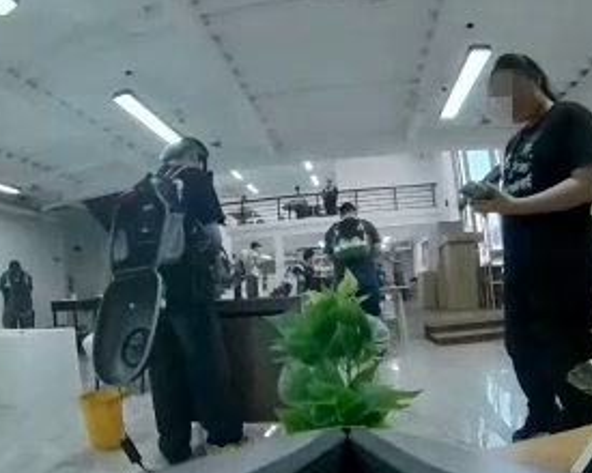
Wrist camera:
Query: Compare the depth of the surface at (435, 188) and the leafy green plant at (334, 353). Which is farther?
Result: surface at (435, 188)
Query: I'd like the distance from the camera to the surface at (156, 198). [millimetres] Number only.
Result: 1309
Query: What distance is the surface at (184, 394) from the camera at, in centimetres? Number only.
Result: 144.6
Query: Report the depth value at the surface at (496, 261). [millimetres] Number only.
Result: 4494
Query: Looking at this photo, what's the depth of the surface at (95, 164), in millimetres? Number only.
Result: 4537
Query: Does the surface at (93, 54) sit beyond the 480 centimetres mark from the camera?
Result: No
